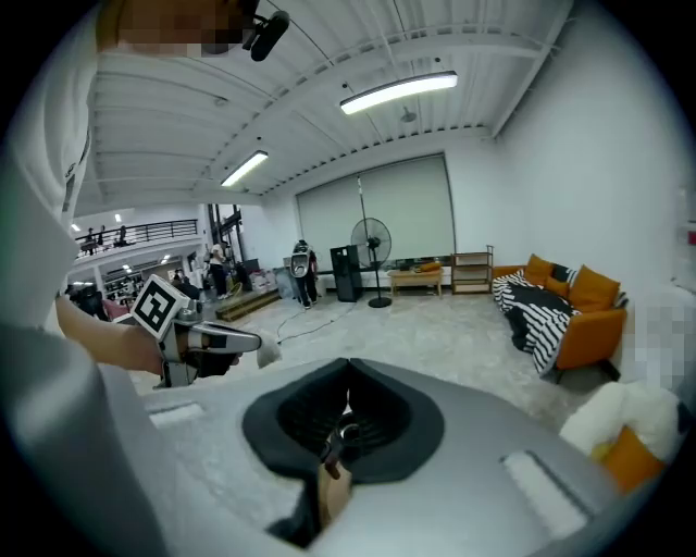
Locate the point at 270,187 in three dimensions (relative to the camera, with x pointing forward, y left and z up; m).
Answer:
(3.800, 2.135, 2.392)

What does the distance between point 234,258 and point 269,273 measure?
277.0cm

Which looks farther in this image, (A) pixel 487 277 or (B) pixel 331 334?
(A) pixel 487 277

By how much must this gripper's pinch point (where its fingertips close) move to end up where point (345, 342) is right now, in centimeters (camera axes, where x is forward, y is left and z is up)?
(172.5, 4.8, -71.2)

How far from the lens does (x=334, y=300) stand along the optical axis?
3.338m

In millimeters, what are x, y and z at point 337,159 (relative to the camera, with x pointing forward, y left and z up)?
(3091, 267, 2554)

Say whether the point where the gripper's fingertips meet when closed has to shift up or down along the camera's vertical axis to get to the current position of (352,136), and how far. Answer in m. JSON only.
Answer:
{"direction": "up", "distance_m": 2.480}

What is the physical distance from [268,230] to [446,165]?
15.369ft

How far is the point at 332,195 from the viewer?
362.1 centimetres

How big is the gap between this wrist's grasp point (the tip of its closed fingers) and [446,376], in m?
1.439

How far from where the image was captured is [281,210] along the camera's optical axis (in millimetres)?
4051

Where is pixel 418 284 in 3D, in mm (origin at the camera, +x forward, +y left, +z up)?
(2769, -1211, -136)

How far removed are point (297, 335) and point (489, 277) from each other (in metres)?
3.367

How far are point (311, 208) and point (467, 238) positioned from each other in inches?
139.98

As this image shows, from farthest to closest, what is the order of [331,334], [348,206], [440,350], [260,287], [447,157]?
[260,287], [348,206], [447,157], [331,334], [440,350]

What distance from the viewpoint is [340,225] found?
3735mm

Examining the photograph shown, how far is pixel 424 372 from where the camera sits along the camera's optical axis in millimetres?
1170

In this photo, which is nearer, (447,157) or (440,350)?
(440,350)

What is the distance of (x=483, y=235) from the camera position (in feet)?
7.822

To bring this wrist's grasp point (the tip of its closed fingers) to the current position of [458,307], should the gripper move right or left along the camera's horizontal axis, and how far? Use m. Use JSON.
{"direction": "right", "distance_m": 1.608}

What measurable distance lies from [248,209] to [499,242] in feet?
21.455

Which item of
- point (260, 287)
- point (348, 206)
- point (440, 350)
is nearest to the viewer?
point (440, 350)

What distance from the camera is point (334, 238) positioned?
3.890 metres

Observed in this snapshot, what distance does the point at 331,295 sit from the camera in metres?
3.743

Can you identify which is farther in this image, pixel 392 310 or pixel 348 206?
pixel 348 206

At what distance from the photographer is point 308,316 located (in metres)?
2.732

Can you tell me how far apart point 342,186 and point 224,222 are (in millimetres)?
5303
